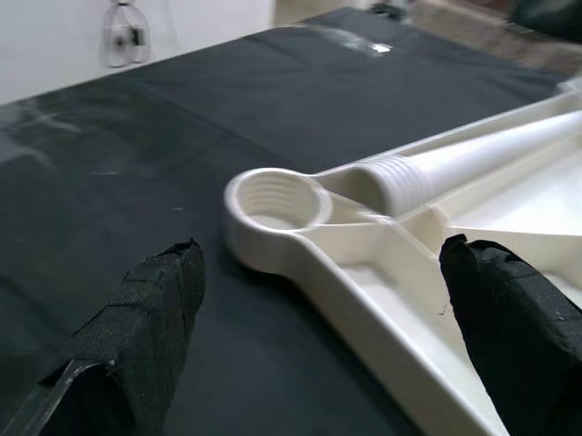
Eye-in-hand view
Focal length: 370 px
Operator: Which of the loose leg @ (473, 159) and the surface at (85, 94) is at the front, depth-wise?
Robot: loose leg @ (473, 159)
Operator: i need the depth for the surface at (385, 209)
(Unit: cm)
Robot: 19.5
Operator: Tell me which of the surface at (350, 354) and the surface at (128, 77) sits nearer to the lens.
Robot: surface at (350, 354)
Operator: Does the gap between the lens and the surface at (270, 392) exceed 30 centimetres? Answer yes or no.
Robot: no
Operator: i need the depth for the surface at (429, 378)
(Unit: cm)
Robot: 13.0
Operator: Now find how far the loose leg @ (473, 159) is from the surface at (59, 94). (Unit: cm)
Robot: 31.8
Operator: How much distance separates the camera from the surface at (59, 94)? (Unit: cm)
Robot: 29.1
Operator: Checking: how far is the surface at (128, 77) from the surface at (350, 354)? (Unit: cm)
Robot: 30.6
